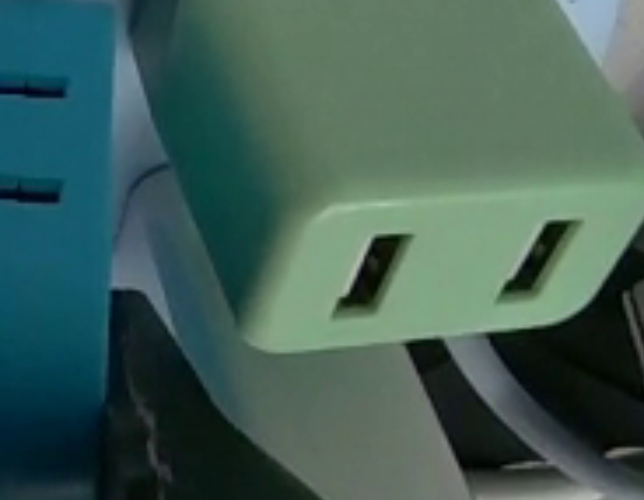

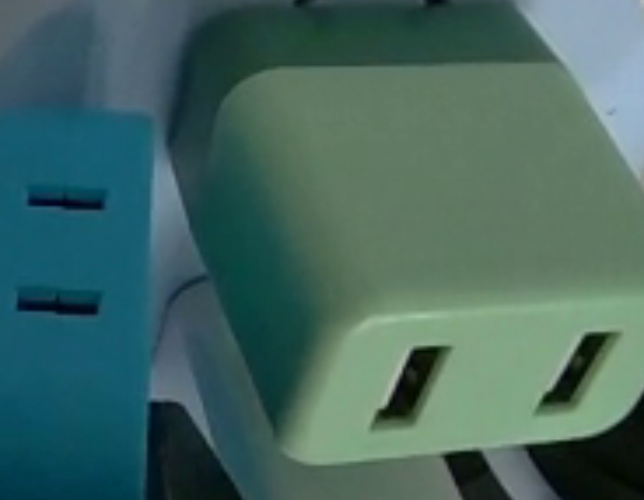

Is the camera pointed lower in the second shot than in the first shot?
No

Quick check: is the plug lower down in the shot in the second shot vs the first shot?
Yes

